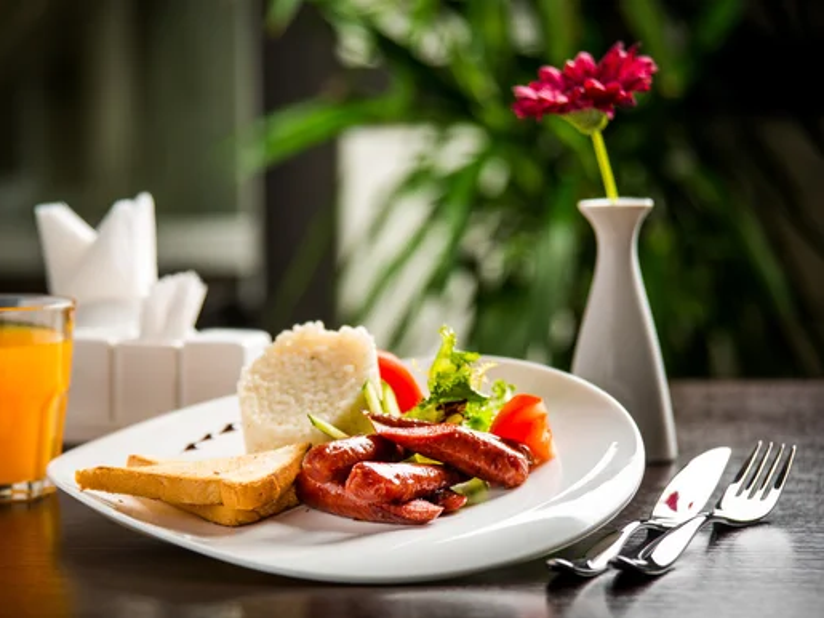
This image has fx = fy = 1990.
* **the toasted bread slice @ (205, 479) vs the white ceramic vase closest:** toasted bread slice
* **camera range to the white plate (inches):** 33.0
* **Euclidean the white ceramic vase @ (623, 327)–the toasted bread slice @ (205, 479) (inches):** 11.7
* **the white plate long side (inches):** 10.0
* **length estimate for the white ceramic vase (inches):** 5.8
